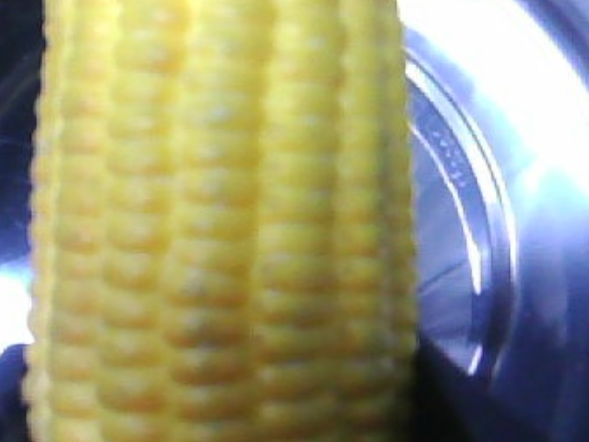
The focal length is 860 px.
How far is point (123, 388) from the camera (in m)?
0.081
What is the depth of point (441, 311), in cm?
20.0
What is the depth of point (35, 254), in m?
0.092
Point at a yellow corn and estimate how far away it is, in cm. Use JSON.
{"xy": [221, 205], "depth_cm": 8.2}
